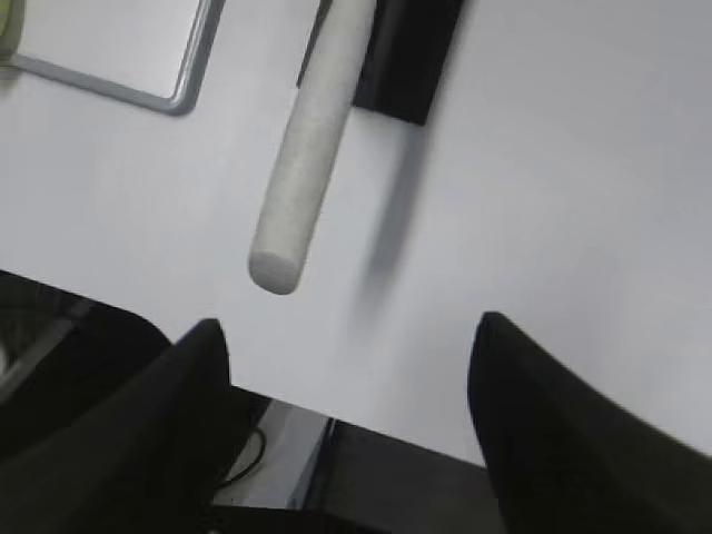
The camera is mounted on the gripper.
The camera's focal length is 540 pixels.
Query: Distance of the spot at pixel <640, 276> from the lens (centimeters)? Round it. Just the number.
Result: 32
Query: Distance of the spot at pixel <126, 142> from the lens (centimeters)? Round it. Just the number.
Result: 33
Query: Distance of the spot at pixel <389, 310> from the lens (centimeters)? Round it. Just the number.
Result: 33
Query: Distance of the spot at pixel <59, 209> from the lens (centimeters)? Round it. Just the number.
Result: 33
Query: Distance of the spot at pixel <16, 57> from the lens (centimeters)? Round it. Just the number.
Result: 32
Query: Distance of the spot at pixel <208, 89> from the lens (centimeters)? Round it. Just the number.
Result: 33
